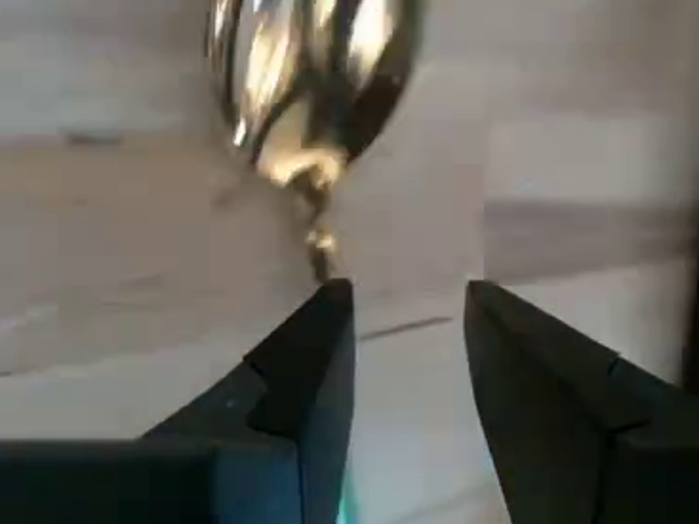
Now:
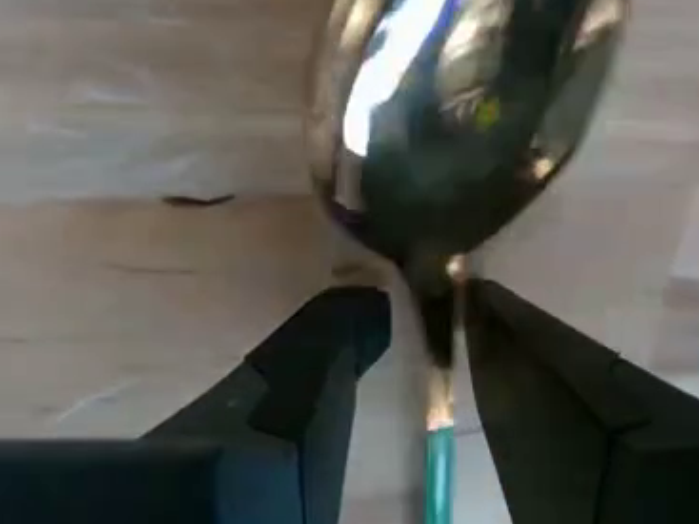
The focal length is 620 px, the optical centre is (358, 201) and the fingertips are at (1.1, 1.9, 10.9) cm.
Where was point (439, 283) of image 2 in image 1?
[311, 205]
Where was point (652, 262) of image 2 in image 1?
[471, 186]
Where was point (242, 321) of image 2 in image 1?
[138, 243]
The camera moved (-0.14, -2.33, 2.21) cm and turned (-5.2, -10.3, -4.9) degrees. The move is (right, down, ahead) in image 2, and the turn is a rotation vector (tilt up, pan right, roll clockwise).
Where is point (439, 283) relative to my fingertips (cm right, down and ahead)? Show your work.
In image 1: (311, 205)
Lens distortion: small
With the camera's turn undone = (311, 205) rotated by (5.2, 10.3, 4.9) degrees = (425, 149)
Disparity in y = 149 - 283 = -134 px
Pixels from centre = 149 - 201 = -52 px
Depth = (focal length * move down - pixels from centre * move ahead) / disparity = (620 * (-2.33) - (-52) * 2.21) / (-134) = (-1444.6 - (-114.92)) / (-134) = -1329.68 / (-134) = 9.9 cm
Right of the camera = (x - centre x) * depth / focal length = (439 - 358) * 9.9 / 620 = 1.3 cm
Down from the camera = (y - centre y) * depth / focal length = (283 - 201) * 9.9 / 620 = 1.3 cm
Offset = (right, down, depth) - fingertips = (1.3, 1.3, 9.9) - (1.1, 1.9, 10.9) = (0.2, -0.6, -1.0) cm
Between the fingers? yes
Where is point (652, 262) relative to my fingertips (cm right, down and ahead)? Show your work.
In image 1: (471, 186)
Lens distortion: small
With the camera's turn undone = (471, 186) rotated by (5.2, 10.3, 4.9) degrees = (596, 142)
Disparity in y = 142 - 262 = -120 px
Pixels from centre = 142 - 201 = -59 px
Depth = (focal length * move down - pixels from centre * move ahead) / disparity = (620 * (-2.33) - (-59) * 2.21) / (-120) = (-1444.6 - (-130.39)) / (-120) = -1314.21 / (-120) = 11.0 cm
Right of the camera = (x - centre x) * depth / focal length = (652 - 358) * 11.0 / 620 = 5.2 cm
Down from the camera = (y - centre y) * depth / focal length = (262 - 201) * 11.0 / 620 = 1.1 cm
Offset = (right, down, depth) - fingertips = (5.2, 1.1, 11.0) - (1.1, 1.9, 10.9) = (4.1, -0.8, 0.1) cm
Between the fingers? maybe
